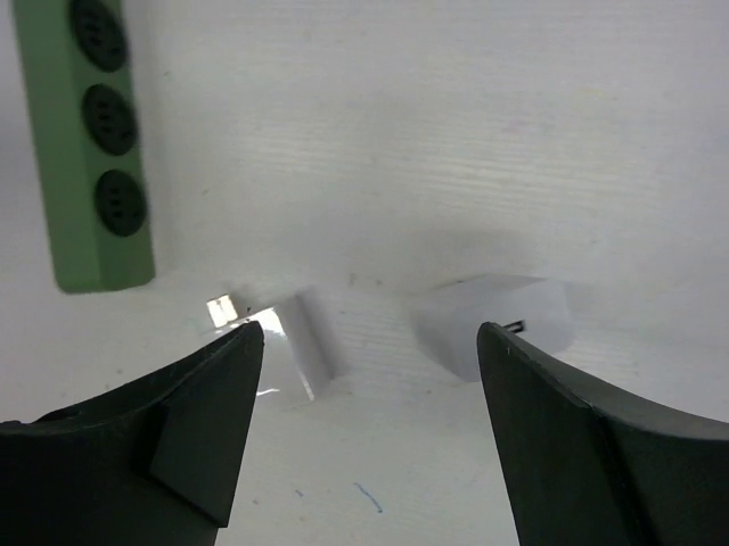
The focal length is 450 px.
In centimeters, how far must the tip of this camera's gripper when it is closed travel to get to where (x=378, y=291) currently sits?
10.3

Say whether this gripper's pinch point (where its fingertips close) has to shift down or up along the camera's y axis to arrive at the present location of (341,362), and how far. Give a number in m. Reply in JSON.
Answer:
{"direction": "down", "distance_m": 0.030}

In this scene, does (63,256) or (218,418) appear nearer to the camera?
(218,418)

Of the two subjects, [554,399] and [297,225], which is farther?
[297,225]

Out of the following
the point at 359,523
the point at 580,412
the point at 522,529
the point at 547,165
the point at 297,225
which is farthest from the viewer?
the point at 359,523

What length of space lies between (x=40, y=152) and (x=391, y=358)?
213 millimetres

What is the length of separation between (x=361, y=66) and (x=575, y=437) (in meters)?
0.215

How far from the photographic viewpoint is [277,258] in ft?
0.853

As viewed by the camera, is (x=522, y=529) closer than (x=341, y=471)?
Yes

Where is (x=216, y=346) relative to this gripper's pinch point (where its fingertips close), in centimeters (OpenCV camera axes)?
(-4.0, 0.0, -3.1)

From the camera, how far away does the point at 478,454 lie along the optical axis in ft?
0.834

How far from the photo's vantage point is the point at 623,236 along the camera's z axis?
224mm

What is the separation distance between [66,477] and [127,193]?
0.746ft

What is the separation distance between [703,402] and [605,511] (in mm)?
210

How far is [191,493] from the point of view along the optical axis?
0.308ft

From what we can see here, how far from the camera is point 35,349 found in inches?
11.87

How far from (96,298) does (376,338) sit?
18.5 cm

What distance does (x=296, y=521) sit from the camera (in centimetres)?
28.3

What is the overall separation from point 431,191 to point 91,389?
0.258m

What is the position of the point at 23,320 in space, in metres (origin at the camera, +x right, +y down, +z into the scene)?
(-0.237, 0.027, 0.300)

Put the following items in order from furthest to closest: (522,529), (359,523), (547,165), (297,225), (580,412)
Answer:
(359,523) → (297,225) → (547,165) → (522,529) → (580,412)

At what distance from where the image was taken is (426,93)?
231 millimetres

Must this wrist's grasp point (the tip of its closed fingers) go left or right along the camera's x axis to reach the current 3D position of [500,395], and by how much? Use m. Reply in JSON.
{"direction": "right", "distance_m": 0.036}

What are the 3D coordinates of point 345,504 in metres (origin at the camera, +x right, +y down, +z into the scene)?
(-0.017, 0.139, 0.275)

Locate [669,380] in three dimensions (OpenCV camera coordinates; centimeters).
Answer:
(15.3, 5.2, 23.0)

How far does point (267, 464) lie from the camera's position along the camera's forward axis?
28.1 centimetres

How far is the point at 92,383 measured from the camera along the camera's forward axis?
0.974 feet
